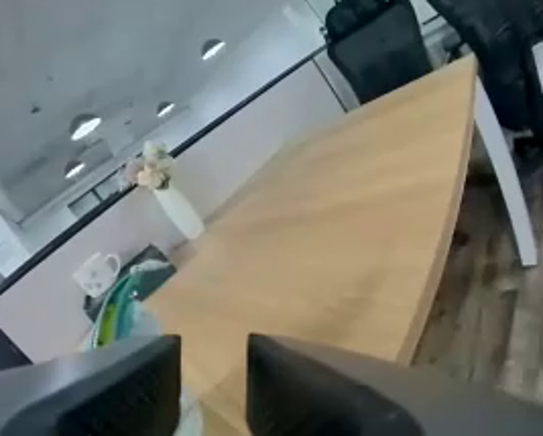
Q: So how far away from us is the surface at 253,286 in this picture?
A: ~19.1 in
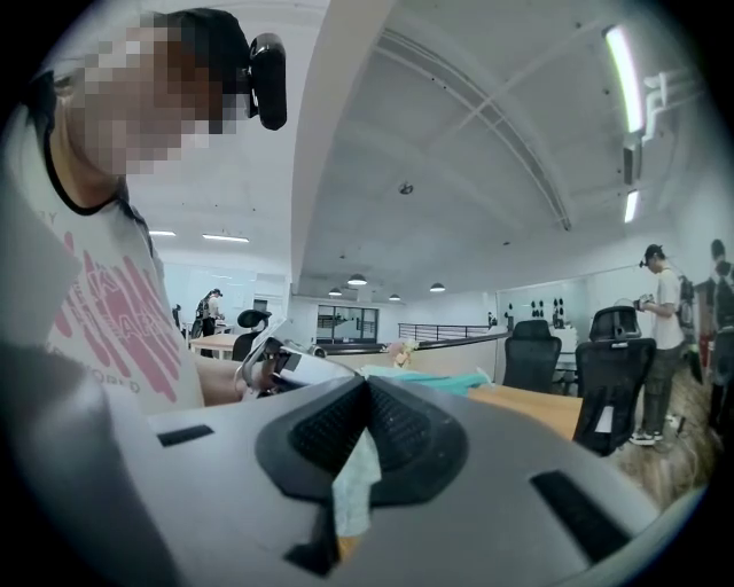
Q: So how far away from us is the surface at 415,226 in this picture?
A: ~155.3 in
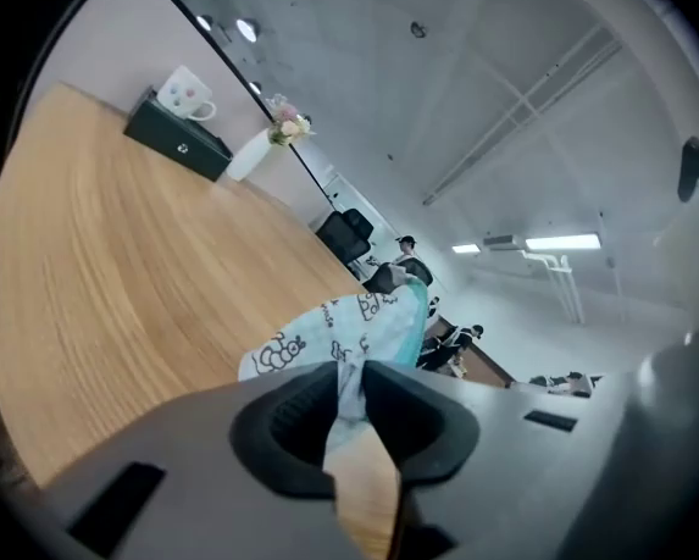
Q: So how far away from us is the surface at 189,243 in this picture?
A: ~7.5 in
